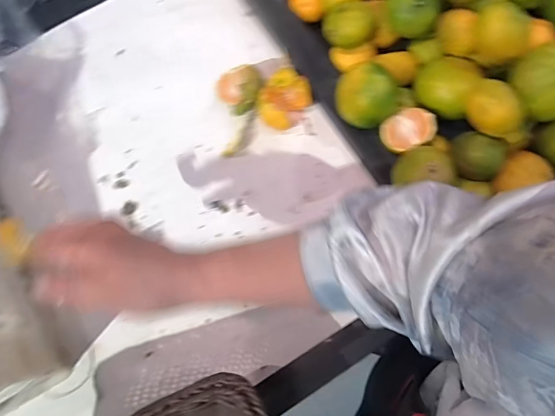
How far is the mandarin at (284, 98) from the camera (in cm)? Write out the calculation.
Edges: (303, 75), (263, 122)
True size ≈ 7.9 cm
Size in pixels = √((303 - 263)² + (122 - 75)²) = 62 px
Focal length ≈ 400 px
Depth = focal length × true size / size in pixels = 400 × 7.9 / 62 = 51.0 cm
